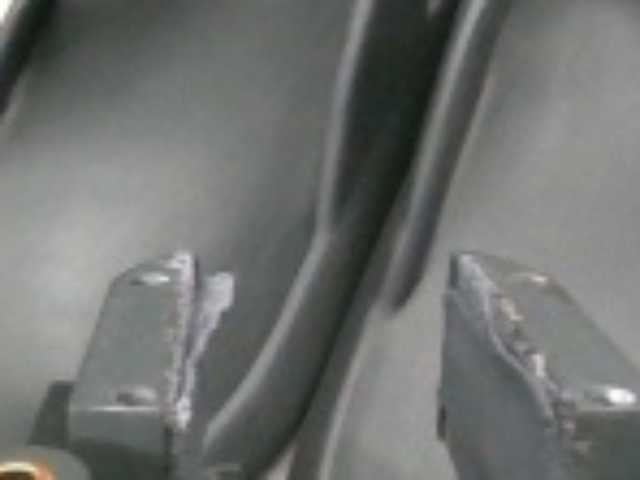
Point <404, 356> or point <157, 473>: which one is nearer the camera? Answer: point <157, 473>
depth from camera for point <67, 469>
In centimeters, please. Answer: ~7.0 centimetres
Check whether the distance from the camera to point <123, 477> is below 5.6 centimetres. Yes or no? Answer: no
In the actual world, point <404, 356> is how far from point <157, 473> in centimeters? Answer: ~11.4 centimetres
